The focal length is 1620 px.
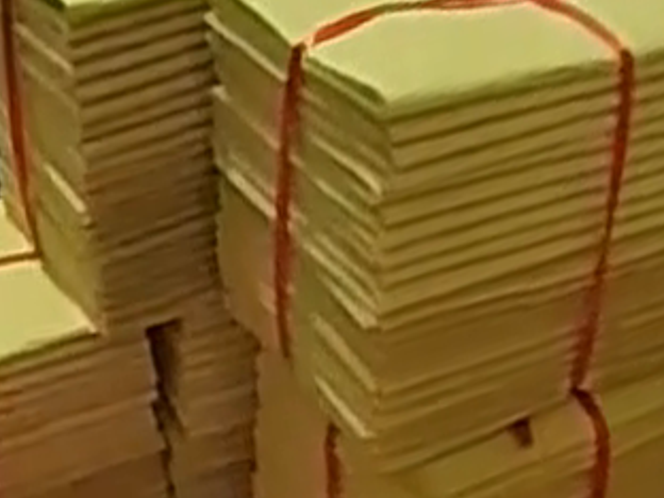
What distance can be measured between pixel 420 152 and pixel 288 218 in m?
0.077

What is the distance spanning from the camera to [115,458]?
25.96 inches

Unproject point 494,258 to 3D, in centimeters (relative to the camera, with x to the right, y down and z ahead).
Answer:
(5.1, 0.3, 51.1)

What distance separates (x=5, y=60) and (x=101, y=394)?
137 mm

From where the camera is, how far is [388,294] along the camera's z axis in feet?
1.638

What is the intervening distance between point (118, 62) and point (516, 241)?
15.2cm

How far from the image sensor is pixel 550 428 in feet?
1.819

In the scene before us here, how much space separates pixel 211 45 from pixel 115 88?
0.038 meters

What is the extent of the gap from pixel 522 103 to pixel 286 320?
128mm

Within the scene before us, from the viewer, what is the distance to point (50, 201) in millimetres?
622

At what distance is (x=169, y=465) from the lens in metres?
0.670

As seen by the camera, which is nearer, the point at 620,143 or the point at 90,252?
the point at 620,143

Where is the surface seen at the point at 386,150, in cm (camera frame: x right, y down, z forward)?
(1.6, -2.9, 47.3)

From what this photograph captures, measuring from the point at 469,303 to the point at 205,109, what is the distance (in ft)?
0.402

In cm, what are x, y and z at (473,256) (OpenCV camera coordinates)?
(4.4, 0.2, 50.6)

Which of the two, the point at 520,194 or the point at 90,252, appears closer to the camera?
the point at 520,194

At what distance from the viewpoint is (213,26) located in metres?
0.546

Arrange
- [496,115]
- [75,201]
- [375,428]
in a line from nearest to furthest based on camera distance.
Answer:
[496,115], [375,428], [75,201]

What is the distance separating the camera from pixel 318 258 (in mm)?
537

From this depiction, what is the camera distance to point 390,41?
20.08 inches

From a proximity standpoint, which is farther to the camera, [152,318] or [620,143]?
[152,318]

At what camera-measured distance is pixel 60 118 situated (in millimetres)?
573

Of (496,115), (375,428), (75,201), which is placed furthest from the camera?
(75,201)
